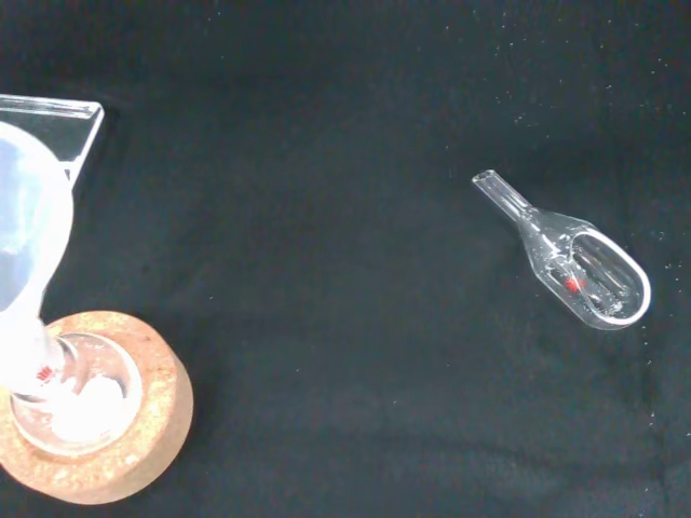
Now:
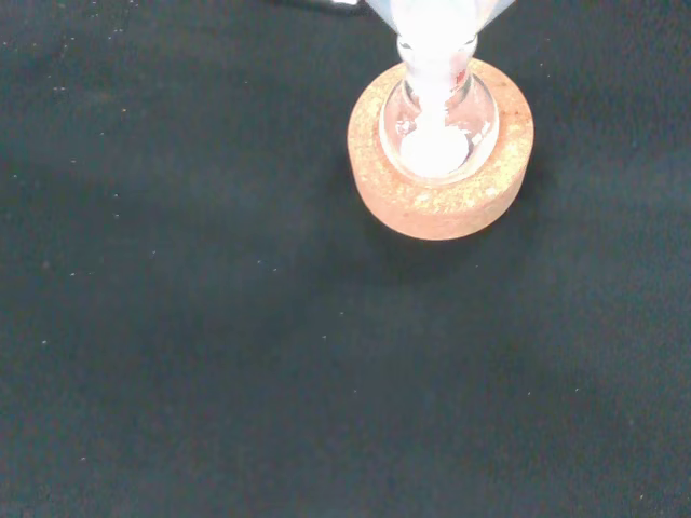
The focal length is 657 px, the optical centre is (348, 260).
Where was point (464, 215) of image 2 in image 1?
[109, 485]
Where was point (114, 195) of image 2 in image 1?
out of view
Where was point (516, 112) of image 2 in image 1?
[159, 368]
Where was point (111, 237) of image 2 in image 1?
out of view
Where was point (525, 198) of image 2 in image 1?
[193, 442]
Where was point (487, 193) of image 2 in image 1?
[127, 461]
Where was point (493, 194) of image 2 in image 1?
[134, 461]
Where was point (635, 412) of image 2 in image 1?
out of view
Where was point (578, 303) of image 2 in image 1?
out of view
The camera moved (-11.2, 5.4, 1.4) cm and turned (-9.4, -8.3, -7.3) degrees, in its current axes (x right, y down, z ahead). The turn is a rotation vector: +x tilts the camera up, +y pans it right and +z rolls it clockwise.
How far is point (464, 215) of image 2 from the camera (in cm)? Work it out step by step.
Same point in image 1: (109, 485)
Lens distortion: small
With the camera's turn undone = (109, 485) rotated by (9.4, 8.3, 7.3) degrees = (201, 340)
Parallax in x = 201 − 464 = -263 px
Pixels from centre = 201 − 348 = -147 px
Depth = (focal length × move right − pixels from centre × move ahead) / parallax = (657 × (-11.2) − (-147) × 1.4) / (-263) = (-7358.4 − (-205.8)) / (-263) = -7152.6 / (-263) = 27.2 cm
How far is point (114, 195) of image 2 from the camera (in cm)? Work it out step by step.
Same point in image 1: out of view, so can't triangulate
Estimated depth ≈ 32.7 cm
